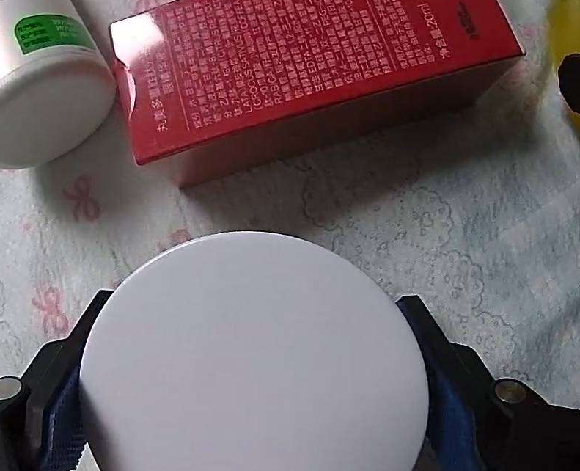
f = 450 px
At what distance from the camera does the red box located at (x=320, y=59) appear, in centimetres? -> Approx. 9.4cm
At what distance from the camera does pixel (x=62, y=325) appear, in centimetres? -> Approx. 11.7cm
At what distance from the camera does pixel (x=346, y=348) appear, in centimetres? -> Approx. 8.2cm
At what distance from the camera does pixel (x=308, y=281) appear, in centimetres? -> Approx. 8.6cm
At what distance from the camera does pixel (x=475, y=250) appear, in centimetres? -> Approx. 11.5cm
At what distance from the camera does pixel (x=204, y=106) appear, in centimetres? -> Approx. 9.4cm
